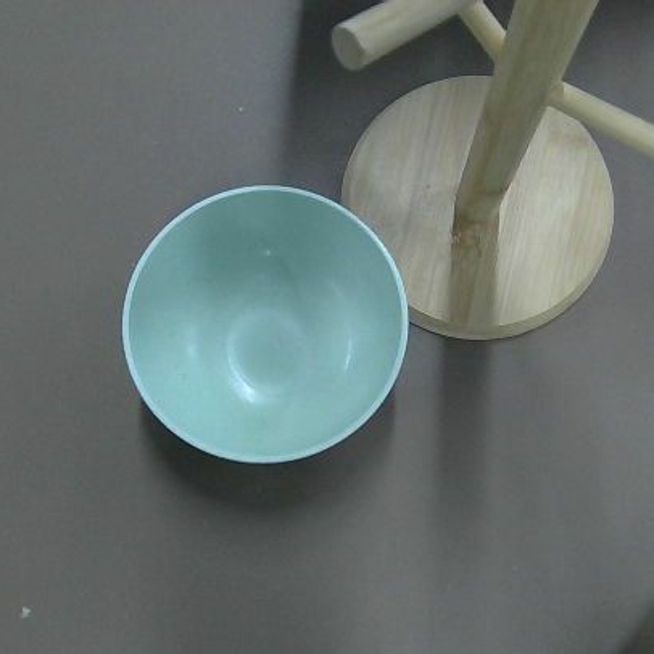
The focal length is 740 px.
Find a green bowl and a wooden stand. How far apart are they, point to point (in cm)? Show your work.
Green bowl: pixel (264, 322), depth ≈ 39.6 cm
Wooden stand: pixel (487, 211), depth ≈ 38.5 cm
Gap in the image plane ≈ 12.9 cm
Depth gap = 39.6 − 38.5 = 1.1 cm
Straight-line distance = √(gap in the image plane² + depth gap²) = √(12.9² + 1.1²) = 12.9 cm
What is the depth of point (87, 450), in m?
0.395
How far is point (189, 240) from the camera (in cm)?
36.5
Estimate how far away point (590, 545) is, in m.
0.386
